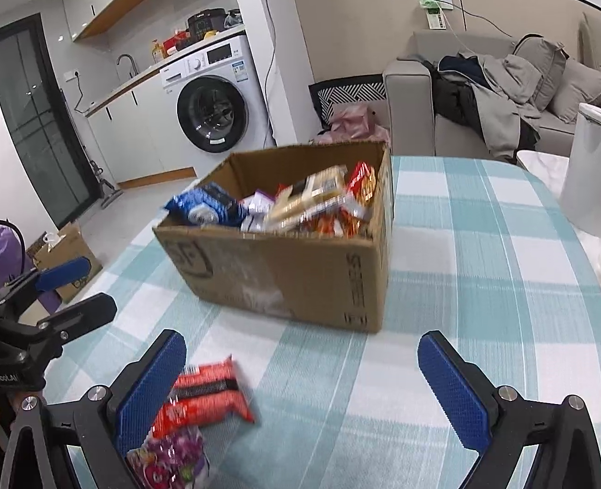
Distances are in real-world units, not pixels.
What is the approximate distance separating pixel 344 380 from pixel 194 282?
0.188 m

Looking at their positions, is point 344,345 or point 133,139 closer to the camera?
point 344,345

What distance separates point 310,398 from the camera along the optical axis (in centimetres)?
20.3

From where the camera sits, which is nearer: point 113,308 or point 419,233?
point 113,308

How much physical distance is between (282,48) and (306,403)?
1.786 m

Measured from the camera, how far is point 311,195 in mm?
204

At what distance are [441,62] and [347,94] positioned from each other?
811mm

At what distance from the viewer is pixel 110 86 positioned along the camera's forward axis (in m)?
2.147

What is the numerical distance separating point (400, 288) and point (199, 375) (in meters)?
0.205

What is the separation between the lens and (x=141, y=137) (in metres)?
2.000

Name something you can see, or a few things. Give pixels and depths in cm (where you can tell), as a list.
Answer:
- red snack pack [206, 395]: 18.6 cm
- blue pack [206, 205]: 26.0 cm
- brown cardboard box [289, 277]: 21.9 cm
- purple candy bag [171, 467]
- pale cracker pack [312, 196]: 20.4 cm
- white cylinder bin [598, 166]

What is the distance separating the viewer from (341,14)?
149.7 centimetres

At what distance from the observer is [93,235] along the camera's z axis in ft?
6.225

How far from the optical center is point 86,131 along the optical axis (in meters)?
2.055

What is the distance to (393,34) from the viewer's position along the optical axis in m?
1.472

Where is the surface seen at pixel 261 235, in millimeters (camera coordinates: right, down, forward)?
(-28, -6, 201)

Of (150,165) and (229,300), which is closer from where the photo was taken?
(229,300)

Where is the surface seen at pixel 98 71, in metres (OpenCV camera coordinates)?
(-2.108, -1.831, 1.971)
